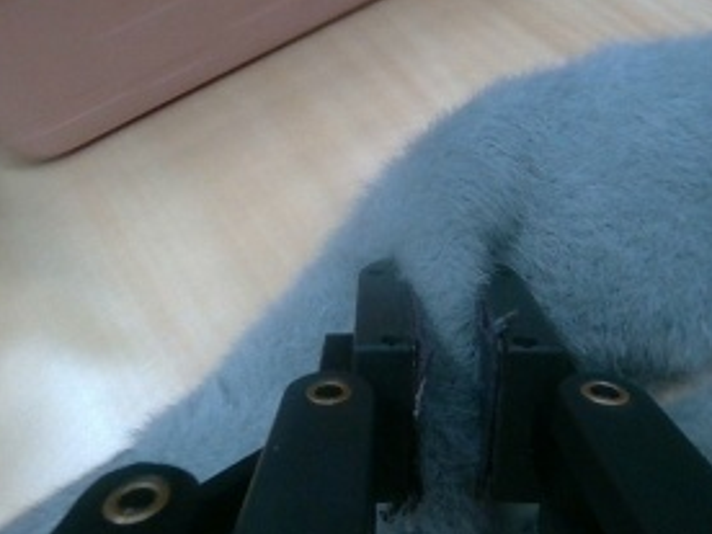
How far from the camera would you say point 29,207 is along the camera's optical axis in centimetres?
21.0

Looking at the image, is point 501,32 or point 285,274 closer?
point 285,274

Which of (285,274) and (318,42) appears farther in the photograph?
(318,42)

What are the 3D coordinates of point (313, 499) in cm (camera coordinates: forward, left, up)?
(5.4, 0.4, -2.3)

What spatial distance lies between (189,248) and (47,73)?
0.244 feet

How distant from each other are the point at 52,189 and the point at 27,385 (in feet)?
0.252

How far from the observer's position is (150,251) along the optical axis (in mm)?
196

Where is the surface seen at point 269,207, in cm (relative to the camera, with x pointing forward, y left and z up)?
(20.1, 3.0, 2.1)

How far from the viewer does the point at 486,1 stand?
24.7 centimetres

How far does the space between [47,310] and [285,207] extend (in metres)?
0.085

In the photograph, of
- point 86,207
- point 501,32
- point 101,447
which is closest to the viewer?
point 101,447

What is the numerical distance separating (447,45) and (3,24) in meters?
0.158

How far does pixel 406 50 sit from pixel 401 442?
197mm

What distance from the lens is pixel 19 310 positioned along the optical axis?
0.189 meters

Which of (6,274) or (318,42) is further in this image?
(318,42)

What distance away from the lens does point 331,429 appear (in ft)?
0.212

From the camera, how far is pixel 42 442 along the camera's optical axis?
0.166 metres

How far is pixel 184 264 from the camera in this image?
0.192 metres

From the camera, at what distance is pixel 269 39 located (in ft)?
0.768

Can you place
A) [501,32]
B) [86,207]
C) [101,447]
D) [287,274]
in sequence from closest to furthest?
[101,447] < [287,274] < [86,207] < [501,32]

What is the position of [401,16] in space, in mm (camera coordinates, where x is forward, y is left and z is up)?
(246, -20, 109)

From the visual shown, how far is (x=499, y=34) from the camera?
23.6cm

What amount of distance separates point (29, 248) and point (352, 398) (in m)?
0.176
